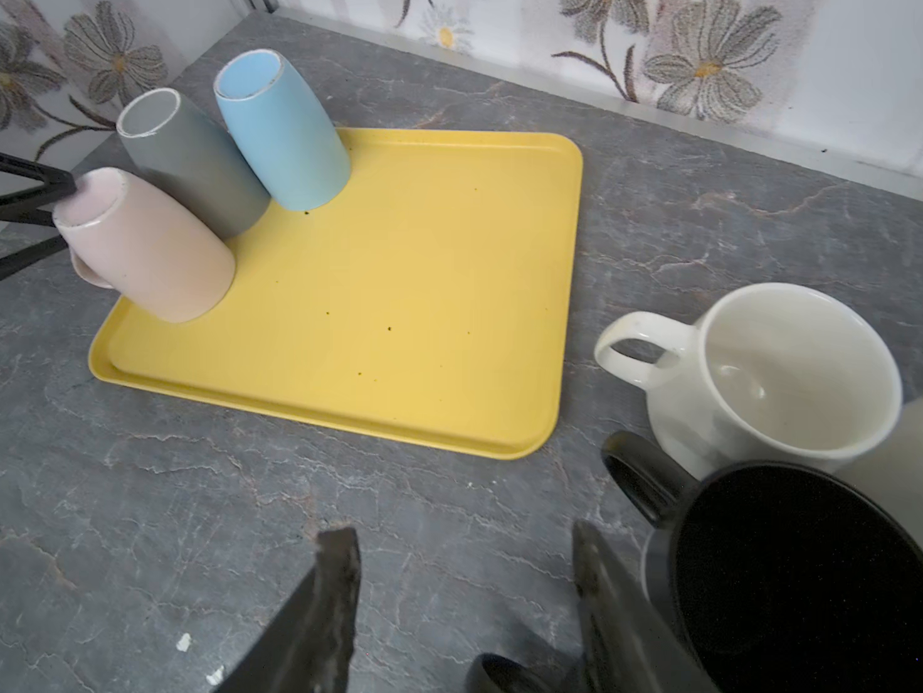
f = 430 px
If the robot must leave behind whichever item appears nearer the bottom of the photo, which of the blue cup or the pink mug does it take?
(A) the blue cup
(B) the pink mug
A
When handing tools across in bottom-to-top image order, which of the pink mug or the blue cup passes over last?
(A) the pink mug
(B) the blue cup
B
Which direction of camera yaw, right or left, would bring the blue cup closer to the middle of the image?
(A) right
(B) left
B
